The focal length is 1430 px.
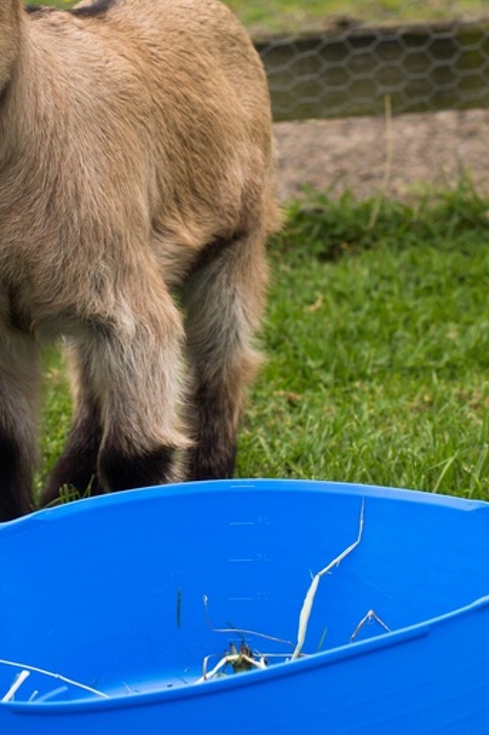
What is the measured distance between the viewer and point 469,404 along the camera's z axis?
13.4 ft

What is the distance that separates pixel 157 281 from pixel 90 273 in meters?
0.21

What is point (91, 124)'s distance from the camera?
10.5ft

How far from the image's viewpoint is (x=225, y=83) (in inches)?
147

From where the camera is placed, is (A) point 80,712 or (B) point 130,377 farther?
(B) point 130,377

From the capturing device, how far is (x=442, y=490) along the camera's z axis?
345 centimetres

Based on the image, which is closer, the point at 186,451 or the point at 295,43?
the point at 186,451

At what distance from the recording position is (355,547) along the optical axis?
2.74 meters

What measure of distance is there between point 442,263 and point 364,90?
843 millimetres

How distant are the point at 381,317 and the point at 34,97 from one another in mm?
1943

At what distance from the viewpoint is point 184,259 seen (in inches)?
137

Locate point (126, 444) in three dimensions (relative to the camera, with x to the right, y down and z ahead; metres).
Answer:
(-0.26, 0.17, 3.16)

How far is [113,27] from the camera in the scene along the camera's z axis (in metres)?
3.61

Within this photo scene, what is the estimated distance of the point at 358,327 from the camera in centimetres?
467

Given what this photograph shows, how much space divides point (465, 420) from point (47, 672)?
1668mm

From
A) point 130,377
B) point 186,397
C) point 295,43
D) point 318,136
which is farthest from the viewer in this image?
point 318,136

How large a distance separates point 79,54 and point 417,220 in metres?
2.42

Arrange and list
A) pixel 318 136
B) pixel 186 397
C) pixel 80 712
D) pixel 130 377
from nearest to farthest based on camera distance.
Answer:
pixel 80 712, pixel 130 377, pixel 186 397, pixel 318 136

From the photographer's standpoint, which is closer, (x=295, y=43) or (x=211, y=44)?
(x=211, y=44)

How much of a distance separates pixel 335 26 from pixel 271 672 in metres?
4.09

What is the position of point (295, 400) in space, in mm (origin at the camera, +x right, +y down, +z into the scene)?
(151, 96, 4248)

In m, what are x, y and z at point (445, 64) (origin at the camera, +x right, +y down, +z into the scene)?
(0.79, -1.18, 5.59)

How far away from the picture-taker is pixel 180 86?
3567 mm
